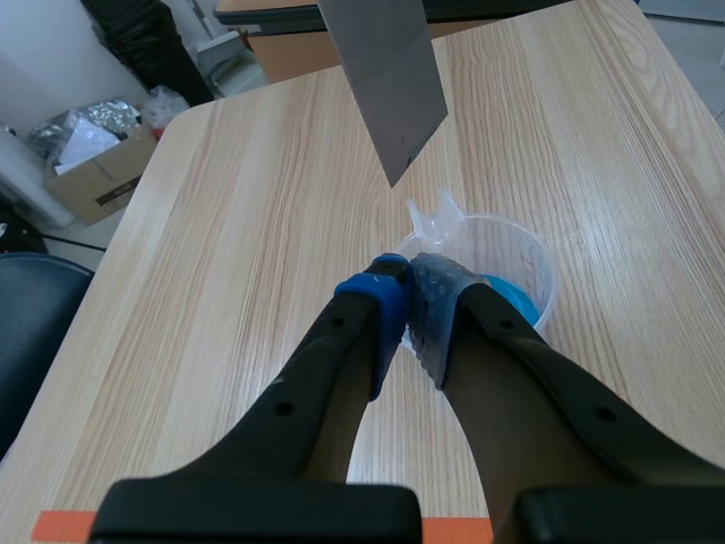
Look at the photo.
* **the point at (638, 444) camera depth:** 0.06 m
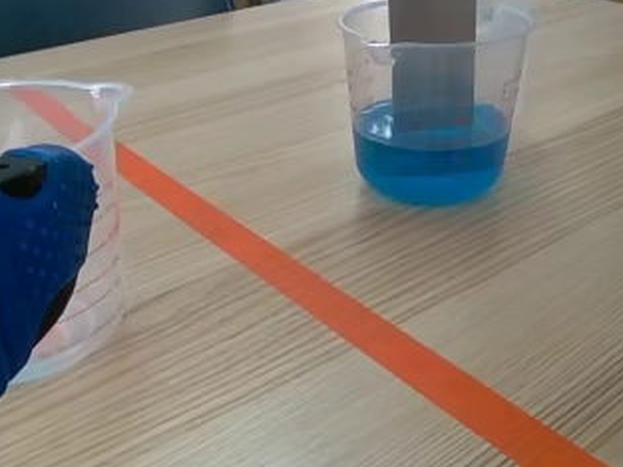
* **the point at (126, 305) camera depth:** 0.32 m
